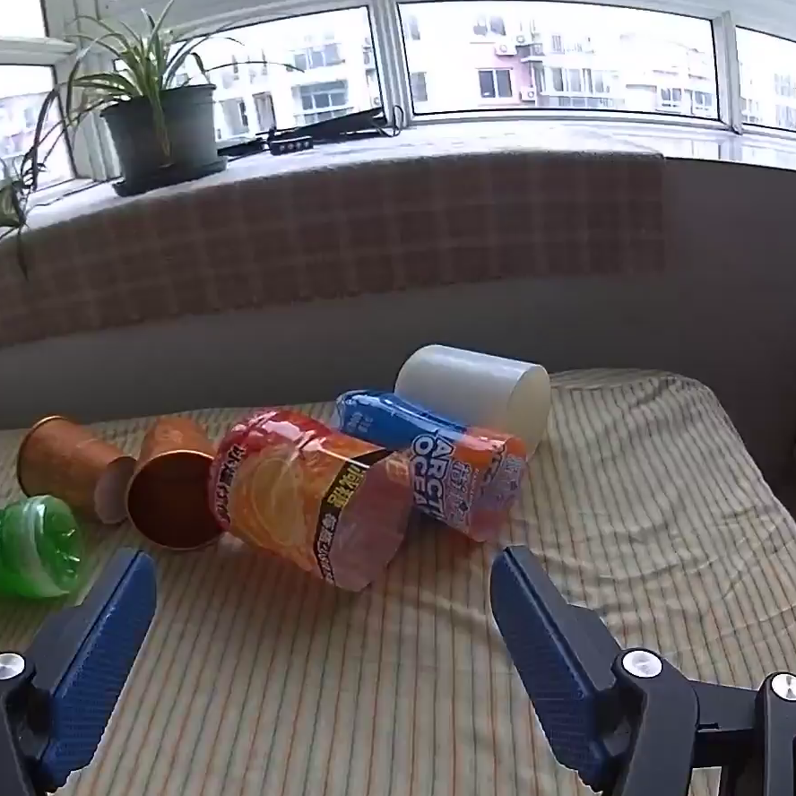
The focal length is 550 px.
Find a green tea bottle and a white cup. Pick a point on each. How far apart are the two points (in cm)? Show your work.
Green tea bottle: at (18, 549), depth ≈ 28.6 cm
White cup: at (471, 388), depth ≈ 34.7 cm
Offset in the image plane ≈ 29.3 cm
Depth offset = 34.7 - 28.6 = 6.1 cm
Distance = √(offset in the image plane² + depth offset²) = √(29.3² + 6.1²) = 29.9 cm
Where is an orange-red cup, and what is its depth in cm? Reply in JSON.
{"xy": [167, 506], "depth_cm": 34.7}
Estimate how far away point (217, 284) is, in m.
0.552
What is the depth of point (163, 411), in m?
0.625
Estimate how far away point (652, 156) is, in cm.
44.1
